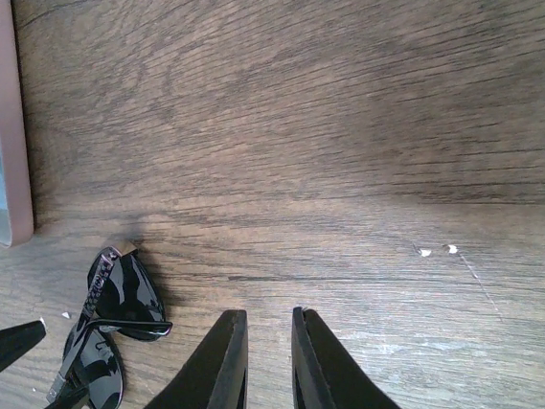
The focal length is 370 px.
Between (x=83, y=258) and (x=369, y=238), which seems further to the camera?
(x=83, y=258)

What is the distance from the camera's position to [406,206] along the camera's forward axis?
0.389ft

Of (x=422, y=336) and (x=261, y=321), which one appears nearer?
(x=422, y=336)

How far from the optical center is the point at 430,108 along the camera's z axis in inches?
4.25

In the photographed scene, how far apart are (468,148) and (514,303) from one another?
0.047 m

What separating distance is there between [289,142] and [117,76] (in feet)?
0.304

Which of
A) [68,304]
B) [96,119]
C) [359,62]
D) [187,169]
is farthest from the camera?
[68,304]

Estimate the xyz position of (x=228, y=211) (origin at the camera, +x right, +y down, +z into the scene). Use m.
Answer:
(-0.018, 0.003, 0.155)

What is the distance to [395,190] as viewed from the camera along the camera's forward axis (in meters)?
0.119

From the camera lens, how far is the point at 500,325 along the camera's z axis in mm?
114

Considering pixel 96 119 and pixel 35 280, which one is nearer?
pixel 96 119

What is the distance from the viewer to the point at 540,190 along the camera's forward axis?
0.100 meters

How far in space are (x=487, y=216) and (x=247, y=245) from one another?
8.7cm

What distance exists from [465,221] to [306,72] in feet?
0.223

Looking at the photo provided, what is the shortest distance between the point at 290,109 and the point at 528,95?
2.69 inches

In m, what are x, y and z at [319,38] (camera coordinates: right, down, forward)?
(0.015, -0.053, 0.118)

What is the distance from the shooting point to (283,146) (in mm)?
135

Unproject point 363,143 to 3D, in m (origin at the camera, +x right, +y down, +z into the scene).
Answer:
(0.029, -0.020, 0.120)

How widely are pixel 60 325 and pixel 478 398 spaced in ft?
0.831

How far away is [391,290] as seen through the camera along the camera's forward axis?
0.128m

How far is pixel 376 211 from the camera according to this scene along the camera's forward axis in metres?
0.124

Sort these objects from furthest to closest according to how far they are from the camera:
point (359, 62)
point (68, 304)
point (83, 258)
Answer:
point (68, 304) → point (83, 258) → point (359, 62)

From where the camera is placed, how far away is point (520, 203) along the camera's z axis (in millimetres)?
103
